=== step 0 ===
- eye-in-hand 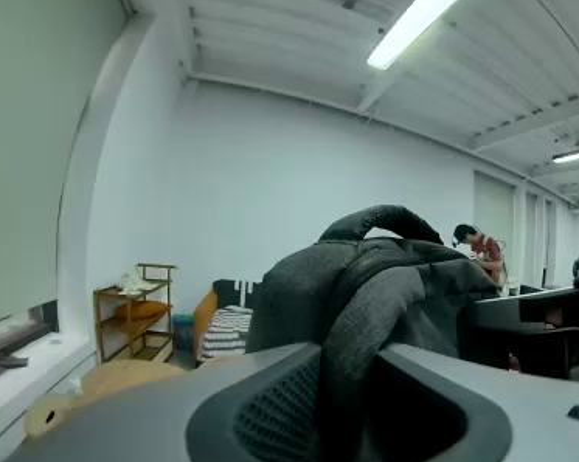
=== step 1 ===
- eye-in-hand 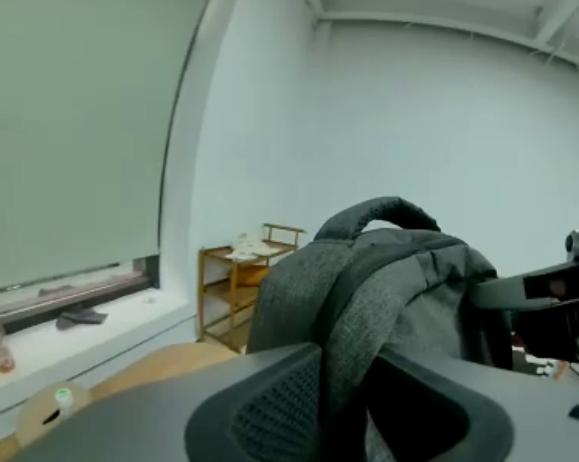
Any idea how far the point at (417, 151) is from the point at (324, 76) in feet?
4.1
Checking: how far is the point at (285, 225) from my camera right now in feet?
8.2
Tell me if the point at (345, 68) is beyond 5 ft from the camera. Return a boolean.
True
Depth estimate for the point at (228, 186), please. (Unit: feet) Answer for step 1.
5.3
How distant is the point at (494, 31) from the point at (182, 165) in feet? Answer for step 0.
11.6
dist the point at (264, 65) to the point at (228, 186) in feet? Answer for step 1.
3.1
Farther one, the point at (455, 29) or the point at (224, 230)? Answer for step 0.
point at (224, 230)
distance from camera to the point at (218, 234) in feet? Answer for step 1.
5.3
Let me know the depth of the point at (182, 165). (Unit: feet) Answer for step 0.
9.0
